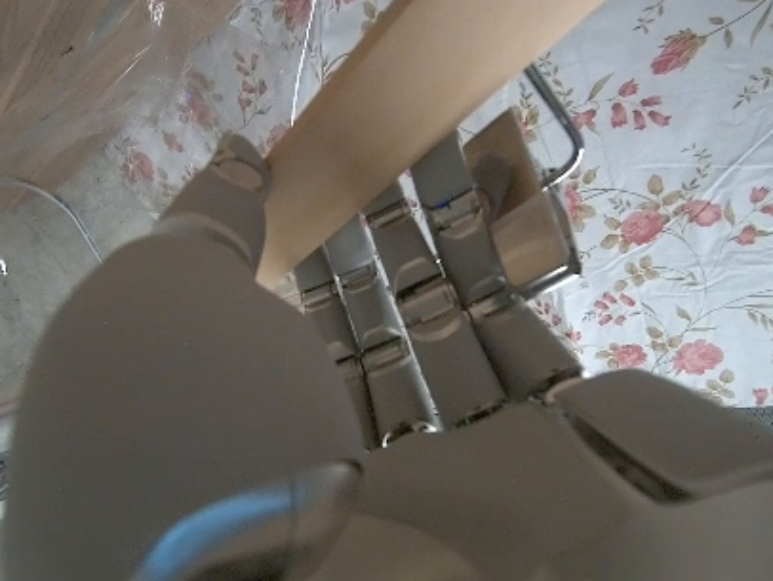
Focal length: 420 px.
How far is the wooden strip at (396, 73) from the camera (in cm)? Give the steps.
Physical span ≈ 2.9 cm
Edge pixels: (365, 37), (447, 132)
Span in pixels = √((447 - 365)² + (132 - 37)²) = 125 px
Distance from the camera = focal length × physical span / span in pixels = 420 × 2.9 / 125 = 9.7 cm
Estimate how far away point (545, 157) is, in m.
0.593
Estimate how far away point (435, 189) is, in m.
0.119
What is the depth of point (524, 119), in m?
0.575
